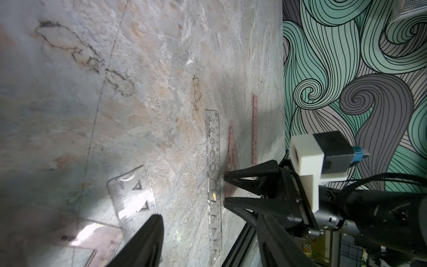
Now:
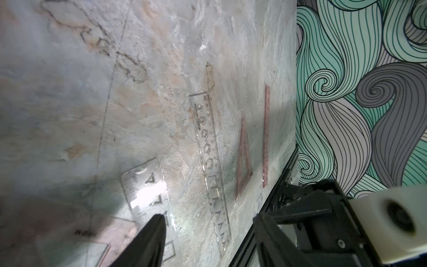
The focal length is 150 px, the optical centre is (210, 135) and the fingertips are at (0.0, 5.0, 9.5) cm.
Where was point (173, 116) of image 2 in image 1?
[160, 126]
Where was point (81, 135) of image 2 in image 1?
[70, 146]
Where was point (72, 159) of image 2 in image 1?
[61, 168]
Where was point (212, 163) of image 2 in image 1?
[199, 170]
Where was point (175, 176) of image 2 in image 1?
[162, 183]
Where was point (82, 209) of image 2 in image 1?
[69, 216]
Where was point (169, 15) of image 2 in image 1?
[157, 34]
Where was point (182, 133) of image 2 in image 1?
[169, 142]
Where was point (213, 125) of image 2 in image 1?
[200, 134]
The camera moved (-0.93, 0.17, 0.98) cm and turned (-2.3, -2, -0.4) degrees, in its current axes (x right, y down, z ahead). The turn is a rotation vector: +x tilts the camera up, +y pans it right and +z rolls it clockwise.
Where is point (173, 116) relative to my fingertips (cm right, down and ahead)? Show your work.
Same point in image 1: (160, 126)
Lens distortion: small
With the camera's turn undone = (160, 126) rotated by (2.3, 2, 0.4) degrees = (166, 120)
Parallax in x = 166 - 173 = -7 px, too small to triangulate
Estimated depth ≈ 13.5 cm
Right of the camera = (x - centre x) × depth / focal length = (173 - 210) × 13.5 / 150 = -3.3 cm
Down from the camera = (y - centre y) × depth / focal length = (116 - 135) × 13.5 / 150 = -1.7 cm
Offset = (right, down, depth) - fingertips = (-3.3, -1.7, 13.5) - (0.0, 5.0, 9.5) = (-3.3, -6.7, 4.0) cm
Would the fingertips close on that exact spot? no
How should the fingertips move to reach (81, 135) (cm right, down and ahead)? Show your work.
Same point in image 1: (70, 146)
Lens distortion: small
With the camera's turn undone = (70, 146) rotated by (2.3, 2, 0.4) degrees = (80, 139)
Parallax in y = 139 - 135 = 4 px, too small to triangulate
Estimated depth ≈ 8.5 cm
Right of the camera = (x - centre x) × depth / focal length = (81 - 210) × 8.5 / 150 = -7.3 cm
Down from the camera = (y - centre y) × depth / focal length = (135 - 135) × 8.5 / 150 = 0.0 cm
Offset = (right, down, depth) - fingertips = (-7.3, 0.0, 8.5) - (0.0, 5.0, 9.5) = (-7.3, -5.0, -1.0) cm
Would the fingertips close on that exact spot? no
